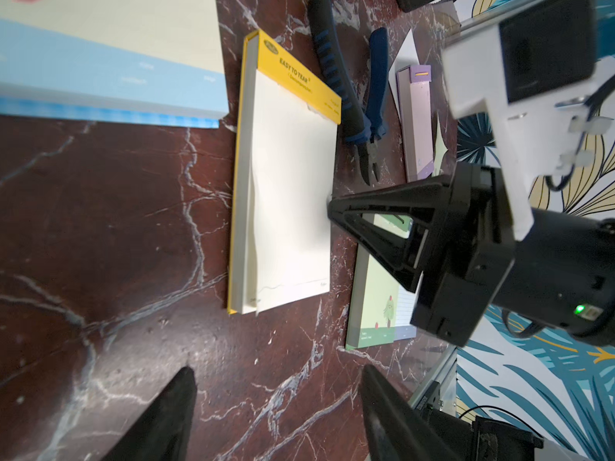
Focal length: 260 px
What forward advance puts the fingertips level with the yellow header at (278, 64)? I need it in inches. Roughly is fine. Write numbers in words.
Answer:
five inches
